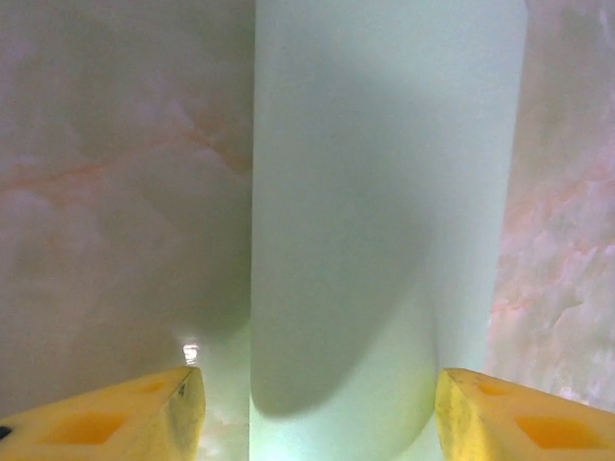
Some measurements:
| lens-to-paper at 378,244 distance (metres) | 0.086 |
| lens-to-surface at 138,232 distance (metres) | 0.086 |
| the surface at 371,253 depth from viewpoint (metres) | 0.086 |
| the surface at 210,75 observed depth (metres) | 0.088 |
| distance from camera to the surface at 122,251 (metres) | 0.086 |
